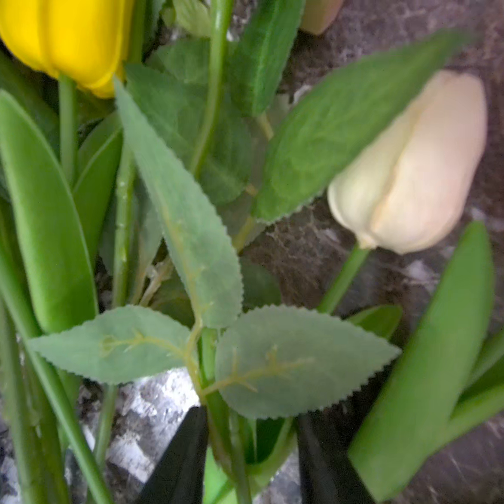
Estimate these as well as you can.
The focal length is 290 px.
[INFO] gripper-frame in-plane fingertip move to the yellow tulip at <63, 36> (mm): left 54; up 104
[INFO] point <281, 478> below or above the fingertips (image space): below
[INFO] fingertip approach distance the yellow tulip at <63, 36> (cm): 4
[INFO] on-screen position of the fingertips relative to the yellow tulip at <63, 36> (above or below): below
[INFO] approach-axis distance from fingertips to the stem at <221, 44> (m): 0.04
